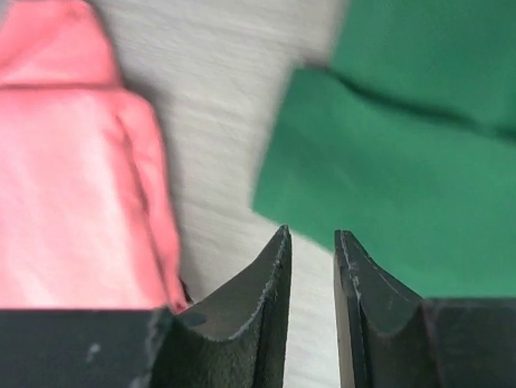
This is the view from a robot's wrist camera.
Does the pink shirt at 72,225 appear somewhere other than right of the photo's centre?
[1] yes
[2] no
[1] yes
Say someone nudges the pink shirt at 72,225 straight away from the middle of the picture. Would it slide right or left?
[1] left
[2] right
[1] left
